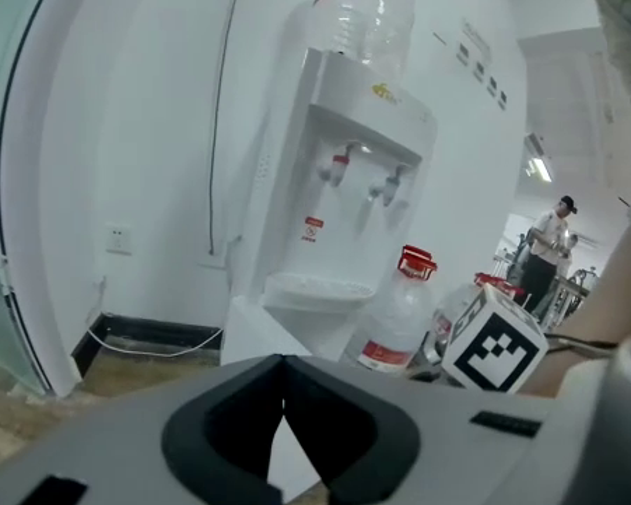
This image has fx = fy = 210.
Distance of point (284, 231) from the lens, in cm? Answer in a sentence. From the viewpoint of this photo, point (284, 231) is 36.3 cm away.
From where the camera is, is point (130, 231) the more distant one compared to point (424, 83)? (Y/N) N
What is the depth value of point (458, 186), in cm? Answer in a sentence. Seen from the camera, point (458, 186) lies at a depth of 86.1 cm.
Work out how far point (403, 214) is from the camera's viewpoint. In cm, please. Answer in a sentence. Point (403, 214) appears at a camera distance of 42.7 cm.
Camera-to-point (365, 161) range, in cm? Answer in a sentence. The camera depth at point (365, 161) is 37.9 cm.
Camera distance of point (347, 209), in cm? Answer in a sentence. The camera is separated from point (347, 209) by 39.8 cm.
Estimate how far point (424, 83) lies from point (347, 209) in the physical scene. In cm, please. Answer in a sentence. A string stretched from point (347, 209) to point (424, 83) would measure 69.9 cm.
